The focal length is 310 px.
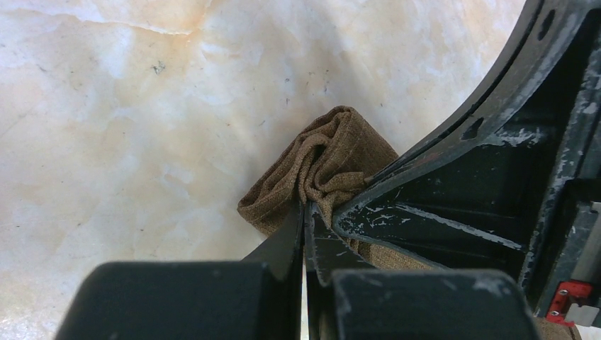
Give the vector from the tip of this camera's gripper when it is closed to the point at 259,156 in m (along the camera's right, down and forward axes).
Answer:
(-0.025, -0.026, 0.017)

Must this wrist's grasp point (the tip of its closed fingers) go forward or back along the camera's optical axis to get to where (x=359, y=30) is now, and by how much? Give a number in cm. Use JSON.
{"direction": "forward", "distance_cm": 4.7}

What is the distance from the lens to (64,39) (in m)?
0.132

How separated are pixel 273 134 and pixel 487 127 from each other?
10.7 cm

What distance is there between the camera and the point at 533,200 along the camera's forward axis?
3.88 inches

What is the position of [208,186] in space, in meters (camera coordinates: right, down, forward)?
(-0.049, 0.008, 0.155)

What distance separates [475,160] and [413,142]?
0.346 ft

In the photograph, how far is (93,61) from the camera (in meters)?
0.136

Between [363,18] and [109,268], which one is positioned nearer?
[109,268]

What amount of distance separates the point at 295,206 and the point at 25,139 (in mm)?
116

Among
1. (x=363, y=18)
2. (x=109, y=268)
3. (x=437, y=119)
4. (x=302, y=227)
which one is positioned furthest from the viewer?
(x=437, y=119)

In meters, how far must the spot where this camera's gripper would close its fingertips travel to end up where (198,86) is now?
0.082

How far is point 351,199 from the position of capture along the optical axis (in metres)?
0.142

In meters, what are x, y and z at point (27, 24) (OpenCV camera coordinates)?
(-0.117, -0.061, 0.127)

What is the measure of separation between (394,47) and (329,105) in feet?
0.222

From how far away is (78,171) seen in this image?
0.434 ft

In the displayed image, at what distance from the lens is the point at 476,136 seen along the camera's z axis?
0.095 m

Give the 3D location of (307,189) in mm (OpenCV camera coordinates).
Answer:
(1, 9, 143)

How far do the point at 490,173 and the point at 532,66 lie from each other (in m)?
0.040

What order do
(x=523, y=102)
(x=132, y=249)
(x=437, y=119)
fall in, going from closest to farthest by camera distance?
1. (x=523, y=102)
2. (x=132, y=249)
3. (x=437, y=119)

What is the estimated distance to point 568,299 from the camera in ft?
0.310

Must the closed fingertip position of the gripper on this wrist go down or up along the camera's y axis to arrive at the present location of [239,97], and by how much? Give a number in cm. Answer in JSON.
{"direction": "up", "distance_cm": 5.8}

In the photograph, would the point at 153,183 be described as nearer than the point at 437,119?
Yes

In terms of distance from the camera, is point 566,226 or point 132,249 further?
point 132,249

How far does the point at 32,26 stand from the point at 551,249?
0.212 meters

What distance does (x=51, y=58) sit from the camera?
13.0 centimetres

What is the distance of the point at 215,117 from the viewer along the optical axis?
0.157 meters
